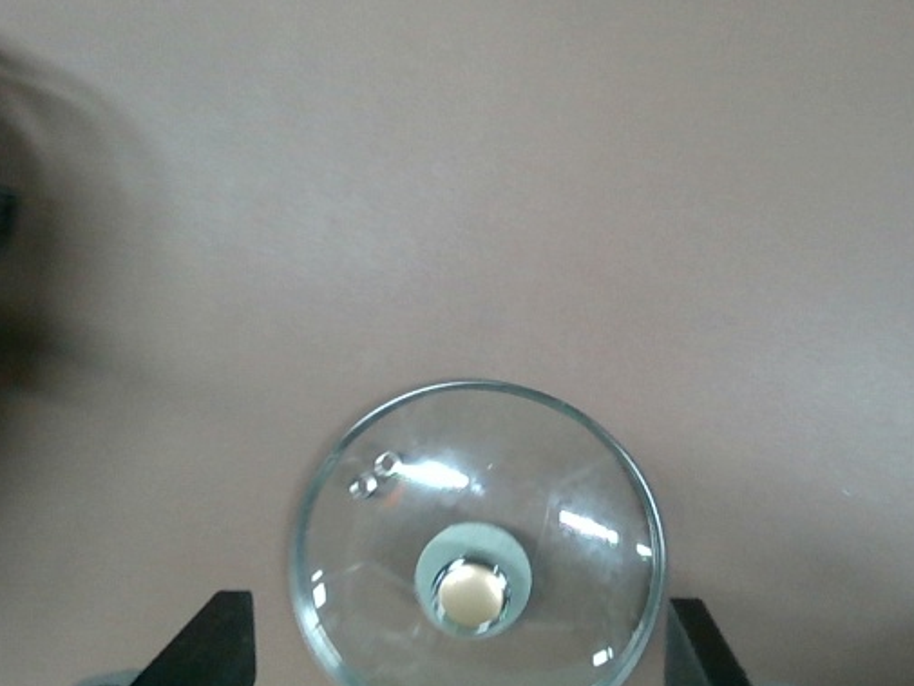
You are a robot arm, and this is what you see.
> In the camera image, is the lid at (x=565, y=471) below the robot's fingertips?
No
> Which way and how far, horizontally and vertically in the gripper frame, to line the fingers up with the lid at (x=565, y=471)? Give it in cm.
Right by 4.9 cm and down by 2.9 cm
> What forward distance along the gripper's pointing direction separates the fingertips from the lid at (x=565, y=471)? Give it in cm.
28.7 cm
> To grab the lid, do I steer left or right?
Right
